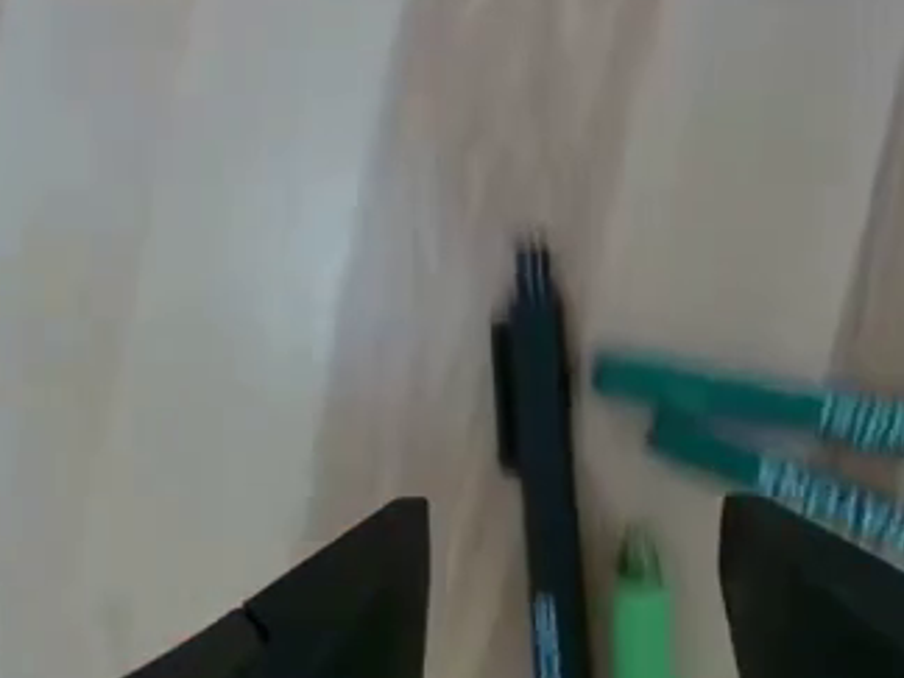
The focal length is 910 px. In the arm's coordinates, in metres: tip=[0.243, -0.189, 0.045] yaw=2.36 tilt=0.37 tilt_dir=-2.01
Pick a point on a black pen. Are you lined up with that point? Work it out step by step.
Black pen: pixel (531, 364)
Spot straight below the gripper: (593, 485)
Error right in the picture ≈ -0.011 m
Error up in the picture ≈ 0.023 m
Picture right, in the arm's axes = (cos(yaw), sin(yaw)) = (cos(2.36), sin(2.36)) = (-0.710, 0.704)
Picture up, in the arm's axes = (-sin(yaw), cos(yaw)) = (-0.704, -0.710)
Move = error right × picture right + error up × picture up = -0.011 × (-0.710, 0.704) + 0.023 × (-0.704, -0.710) = (-0.008, -0.024) m
Goal = tip + move = (0.243, -0.189) + (-0.008, -0.024) = (0.235, -0.213) m
Distance to move = √((-0.008)² + (-0.024)²) = 0.025 m
Lined up (within 0.02 m)? 0.025 ≥ 0.02, so no
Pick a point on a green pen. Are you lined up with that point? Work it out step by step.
Green pen: pixel (885, 425)
Spot straight below the gripper: (593, 485)
Error right in the picture ≈ 0.050 m
Error up in the picture ≈ 0.013 m
Picture right, in the arm's axes = (cos(yaw), sin(yaw)) = (cos(2.36), sin(2.36)) = (-0.710, 0.704)
Picture up, in the arm's axes = (-sin(yaw), cos(yaw)) = (-0.704, -0.710)
Move = error right × picture right + error up × picture up = 0.050 × (-0.710, 0.704) + 0.013 × (-0.704, -0.710) = (-0.045, 0.026) m
Goal = tip + move = (0.243, -0.189) + (-0.045, 0.026) = (0.198, -0.163) m
Distance to move = √((-0.045)² + 0.026²) = 0.052 m
Lined up (within 0.02 m)? 0.052 ≥ 0.02, so no
